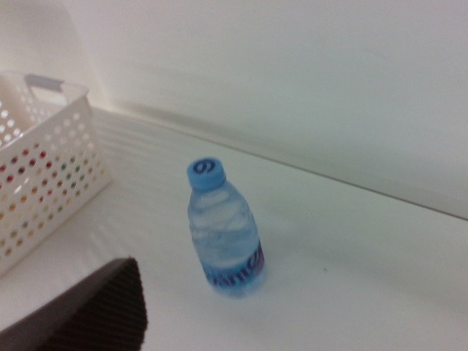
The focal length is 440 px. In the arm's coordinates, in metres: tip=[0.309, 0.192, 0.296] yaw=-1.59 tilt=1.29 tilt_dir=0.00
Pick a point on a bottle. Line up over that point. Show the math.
Bottle: pixel (222, 224)
Going straight down, the gripper lands: below the picture
Offset right in the picture ≈ -0.088 m
Offset up in the picture ≈ 0.233 m
Picture right, in the arm's axes = (cos(yaw), sin(yaw)) = (cos(-1.59), sin(-1.59)) = (-0.019, -1.000)
Picture up, in the arm's axes = (-sin(yaw), cos(yaw)) = (1.000, -0.019)
Move = offset right × picture right + offset up × picture up = -0.088 × (-0.019, -1.000) + 0.233 × (1.000, -0.019) = (0.235, 0.084) m
Goal = tip + move = (0.309, 0.192) + (0.235, 0.084) = (0.544, 0.276) m
Length of the move = √(0.235² + 0.084²) = 0.250 m
Lined up to begin with (within 0.02 m)? 0.250 ≥ 0.02, so no
